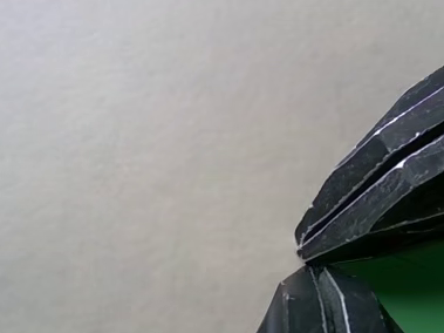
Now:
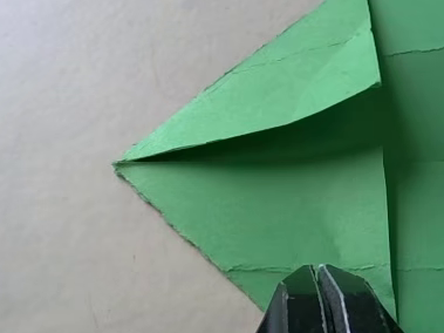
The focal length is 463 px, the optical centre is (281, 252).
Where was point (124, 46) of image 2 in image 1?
[309, 84]
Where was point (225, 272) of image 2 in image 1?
out of view
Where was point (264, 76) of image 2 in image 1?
out of view
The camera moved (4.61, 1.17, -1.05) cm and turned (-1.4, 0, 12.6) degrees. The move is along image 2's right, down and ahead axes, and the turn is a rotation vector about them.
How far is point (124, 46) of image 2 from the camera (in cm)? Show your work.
Match in image 1: (309, 84)
Lens distortion: small
Corrected for the turn = (309, 84) rotated by (1.4, 0, -12.6) degrees = (270, 69)
Disparity in x = 270 - 124 = 146 px
Pixels from centre = 270 - 281 = -11 px
Depth = (focal length * move right - pixels from centre * move ahead) / disparity = (463 * 4.61 - (-11) * (-1.05)) / 146 = (2134.43 - 11.55) / 146 = 2122.88 / 146 = 14.5 cm
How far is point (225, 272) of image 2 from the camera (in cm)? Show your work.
Match in image 1: out of view, so can't triangulate
Depth by eye ≈ 10.6 cm
